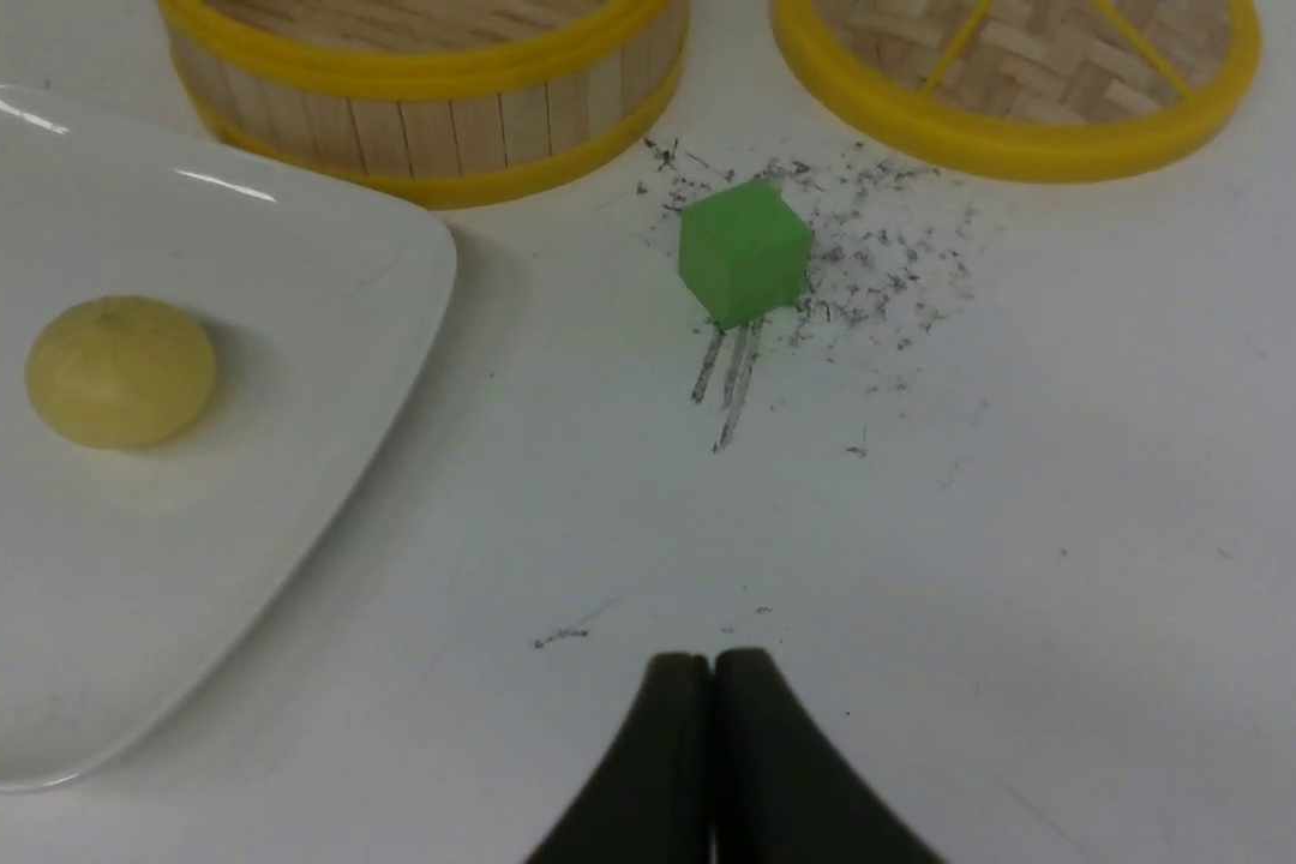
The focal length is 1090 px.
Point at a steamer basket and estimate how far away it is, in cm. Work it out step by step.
Pixel: (424, 121)
Opposite edges: (193, 105), (667, 105)
Size in the image = 667 - 193 = 474 px
Physical size ≈ 18.9 cm
Distance = focal length × physical size / size in the image = 1090 × 18.9 / 474 = 43.5 cm
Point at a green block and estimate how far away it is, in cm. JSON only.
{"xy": [742, 247], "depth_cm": 37.9}
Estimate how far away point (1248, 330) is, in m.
0.415
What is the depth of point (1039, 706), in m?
0.325
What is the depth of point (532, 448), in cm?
37.1
